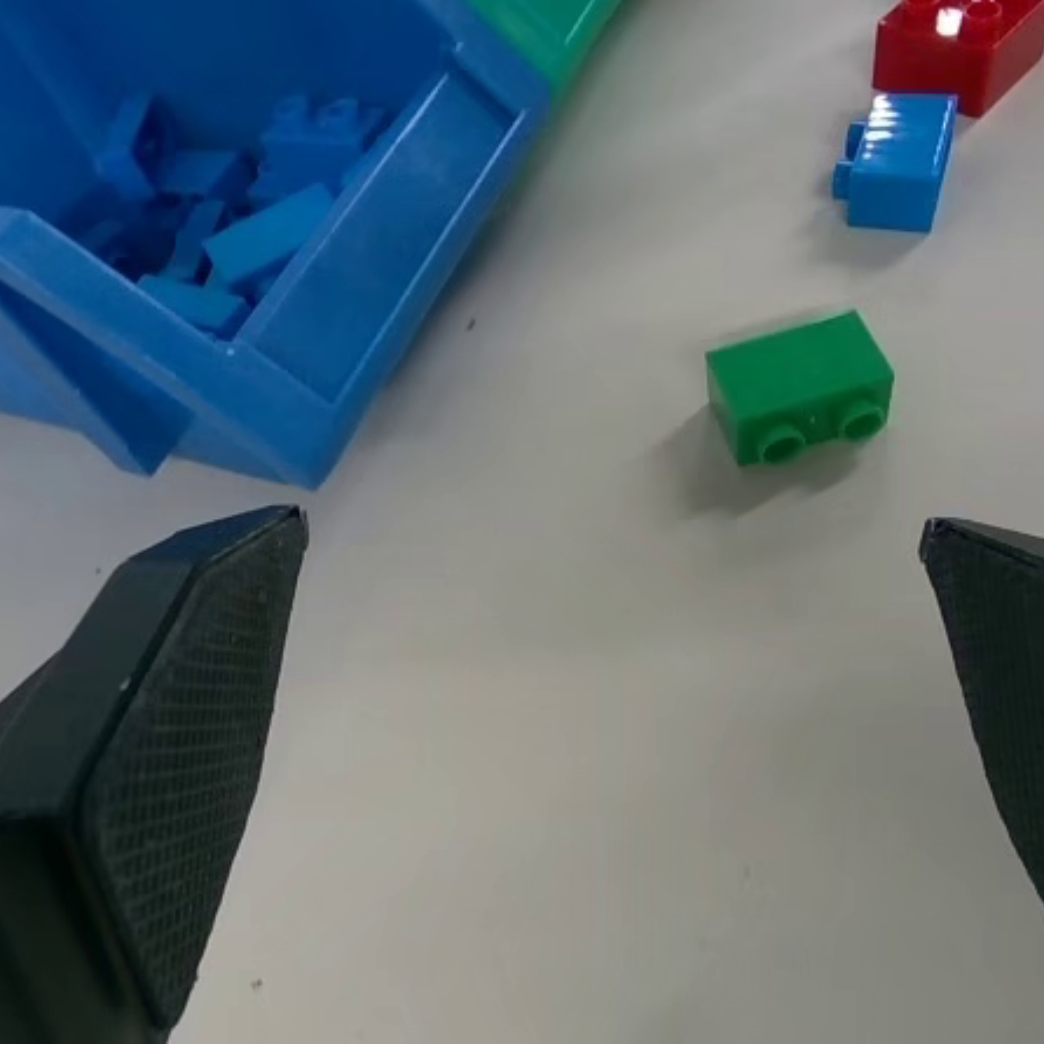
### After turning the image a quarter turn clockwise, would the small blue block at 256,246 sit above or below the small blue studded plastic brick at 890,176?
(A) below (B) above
B

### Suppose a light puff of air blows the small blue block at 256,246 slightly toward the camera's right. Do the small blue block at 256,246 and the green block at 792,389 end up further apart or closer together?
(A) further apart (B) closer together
B

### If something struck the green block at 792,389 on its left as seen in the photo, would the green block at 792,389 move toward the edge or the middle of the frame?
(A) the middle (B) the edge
B

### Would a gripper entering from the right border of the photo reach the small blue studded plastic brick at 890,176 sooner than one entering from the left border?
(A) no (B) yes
B

